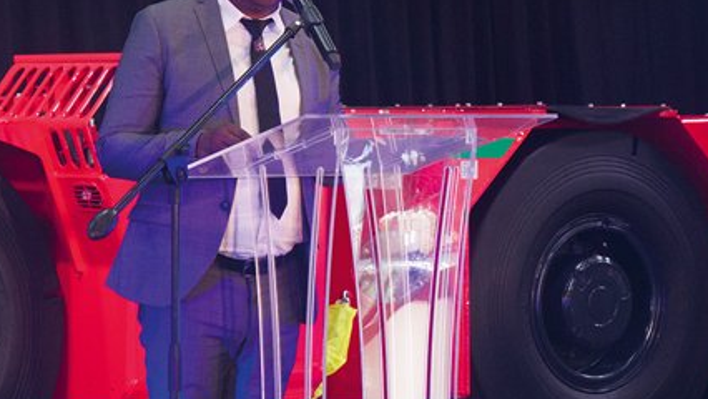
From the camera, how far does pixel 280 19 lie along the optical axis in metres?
4.09

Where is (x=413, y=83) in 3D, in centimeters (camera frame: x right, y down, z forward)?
(29, -58, 1034)

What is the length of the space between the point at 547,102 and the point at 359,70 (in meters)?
1.23

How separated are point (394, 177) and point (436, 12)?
6866mm

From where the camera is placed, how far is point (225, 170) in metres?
3.80

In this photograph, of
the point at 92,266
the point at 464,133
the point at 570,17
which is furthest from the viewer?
the point at 570,17

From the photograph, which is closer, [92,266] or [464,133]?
[464,133]

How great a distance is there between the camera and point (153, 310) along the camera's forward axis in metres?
3.99

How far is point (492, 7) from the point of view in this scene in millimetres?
10589

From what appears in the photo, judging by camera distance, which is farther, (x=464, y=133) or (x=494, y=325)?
(x=494, y=325)

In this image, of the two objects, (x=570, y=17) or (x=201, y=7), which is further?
(x=570, y=17)

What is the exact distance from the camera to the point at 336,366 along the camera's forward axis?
7.02 meters

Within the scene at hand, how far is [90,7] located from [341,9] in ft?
4.84

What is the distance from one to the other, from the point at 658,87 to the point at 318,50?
25.3 feet

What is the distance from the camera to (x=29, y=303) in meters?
6.52

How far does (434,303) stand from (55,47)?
18.2 feet

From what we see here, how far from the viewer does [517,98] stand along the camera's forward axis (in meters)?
10.7

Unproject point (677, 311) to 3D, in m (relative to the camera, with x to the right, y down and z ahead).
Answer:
(1.23, 0.43, 7.99)

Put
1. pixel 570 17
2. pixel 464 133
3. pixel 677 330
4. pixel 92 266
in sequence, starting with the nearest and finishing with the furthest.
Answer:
1. pixel 464 133
2. pixel 92 266
3. pixel 677 330
4. pixel 570 17

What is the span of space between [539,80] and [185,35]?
6.84 metres

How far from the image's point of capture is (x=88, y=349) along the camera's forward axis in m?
6.72

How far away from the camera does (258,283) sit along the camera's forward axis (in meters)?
3.80

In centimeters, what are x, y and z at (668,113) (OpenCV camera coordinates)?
(119, -32, 796)
